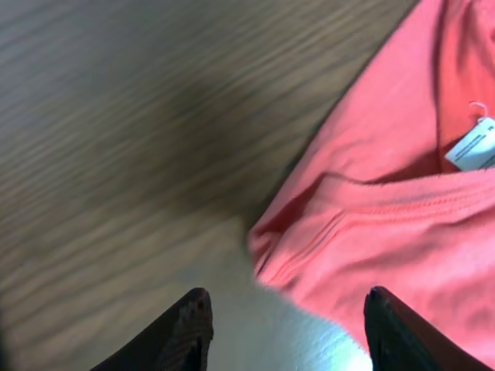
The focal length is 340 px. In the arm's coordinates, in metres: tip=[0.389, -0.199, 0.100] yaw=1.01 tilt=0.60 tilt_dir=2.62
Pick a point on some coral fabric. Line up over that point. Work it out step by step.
Coral fabric: pixel (487, 242)
Where the gripper would land: (291, 269)
Error right in the picture ~ 0.107 m
Error up in the picture ~ 0.016 m
Picture right, in the arm's axes = (cos(yaw), sin(yaw)) = (cos(1.01), sin(1.01)) = (0.532, 0.847)
Picture up, in the arm's axes = (-sin(yaw), cos(yaw)) = (-0.847, 0.532)
Move = error right * picture right + error up * picture up = 0.107 * (0.532, 0.847) + 0.016 * (-0.847, 0.532) = (0.043, 0.099) m
Target = tip + move = (0.389, -0.199) + (0.043, 0.099) = (0.432, -0.100) m
Distance to move = sqrt(0.043**2 + 0.099**2) = 0.108 m
Lined up already (within 0.02 m)? 0.108 >= 0.02, so no
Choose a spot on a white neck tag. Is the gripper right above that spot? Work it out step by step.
White neck tag: pixel (489, 148)
Where the gripper would land: (291, 269)
Error right in the picture ~ 0.111 m
Error up in the picture ~ 0.067 m
Picture right, in the arm's axes = (cos(yaw), sin(yaw)) = (cos(1.01), sin(1.01)) = (0.532, 0.847)
Picture up, in the arm's axes = (-sin(yaw), cos(yaw)) = (-0.847, 0.532)
Move = error right * picture right + error up * picture up = 0.111 * (0.532, 0.847) + 0.067 * (-0.847, 0.532) = (0.002, 0.130) m
Target = tip + move = (0.389, -0.199) + (0.002, 0.130) = (0.391, -0.069) m
Distance to move = sqrt(0.002**2 + 0.130**2) = 0.130 m
Lined up (within 0.02 m)? 0.130 >= 0.02, so no
